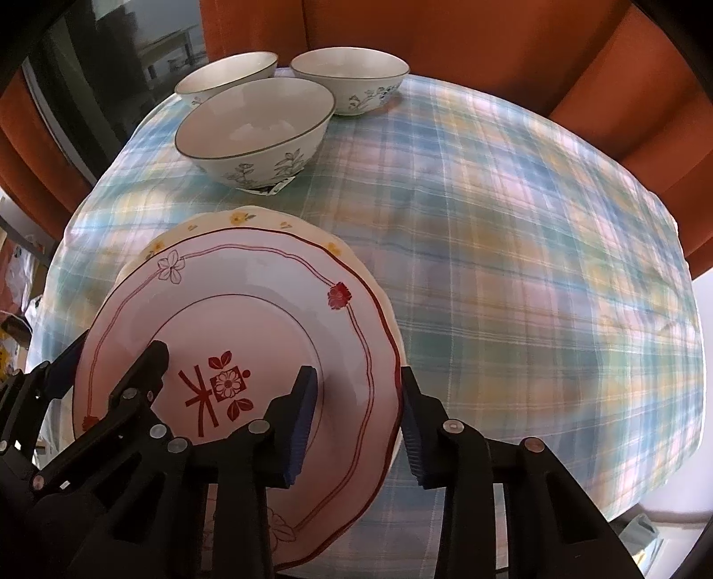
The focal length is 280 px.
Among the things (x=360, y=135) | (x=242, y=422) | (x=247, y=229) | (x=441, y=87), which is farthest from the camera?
(x=441, y=87)

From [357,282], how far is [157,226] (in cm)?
20.3

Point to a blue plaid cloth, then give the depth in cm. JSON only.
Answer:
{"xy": [535, 267], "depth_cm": 20.9}

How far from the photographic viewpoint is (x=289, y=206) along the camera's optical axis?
0.686 feet

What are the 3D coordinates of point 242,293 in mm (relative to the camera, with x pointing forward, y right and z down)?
(141, -62, -6)

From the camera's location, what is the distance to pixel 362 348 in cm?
11.9

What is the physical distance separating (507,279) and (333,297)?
6.11 inches

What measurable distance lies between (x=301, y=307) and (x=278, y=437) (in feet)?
0.246

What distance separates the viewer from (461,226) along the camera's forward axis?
0.711ft

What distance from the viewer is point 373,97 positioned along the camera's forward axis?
214mm

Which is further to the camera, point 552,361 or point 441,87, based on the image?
point 441,87

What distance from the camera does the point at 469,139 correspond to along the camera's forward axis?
0.268 m

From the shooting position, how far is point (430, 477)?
2.43 inches

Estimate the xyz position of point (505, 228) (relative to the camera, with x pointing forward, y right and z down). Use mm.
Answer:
(221, 139, -71)

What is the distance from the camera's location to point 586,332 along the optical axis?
0.191 meters

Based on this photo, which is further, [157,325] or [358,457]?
[157,325]

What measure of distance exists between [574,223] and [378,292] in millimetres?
288

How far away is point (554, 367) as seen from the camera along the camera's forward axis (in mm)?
178
